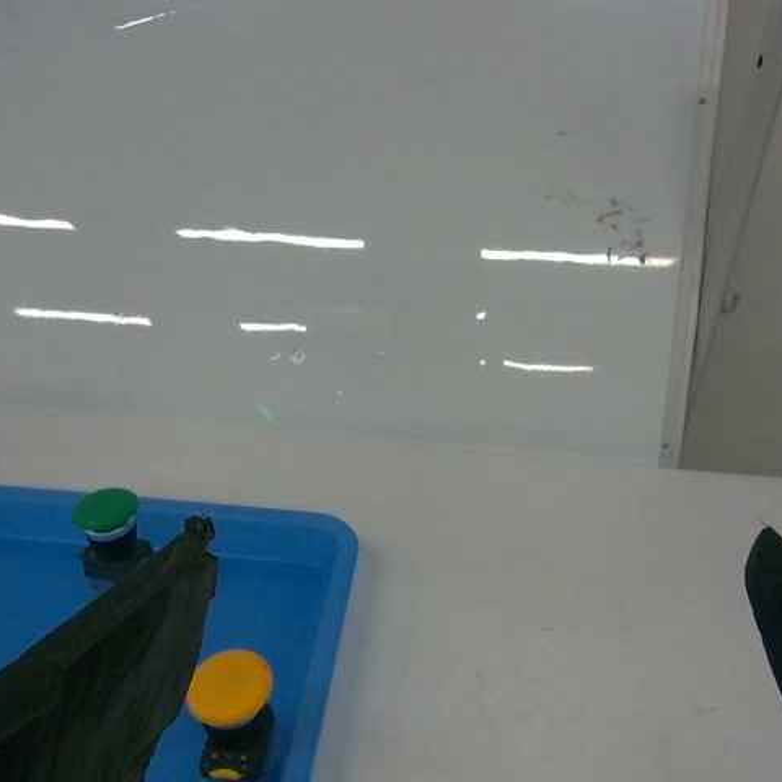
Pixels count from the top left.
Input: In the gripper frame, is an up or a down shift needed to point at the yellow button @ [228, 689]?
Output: down
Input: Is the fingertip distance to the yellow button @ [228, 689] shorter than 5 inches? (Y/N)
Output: N
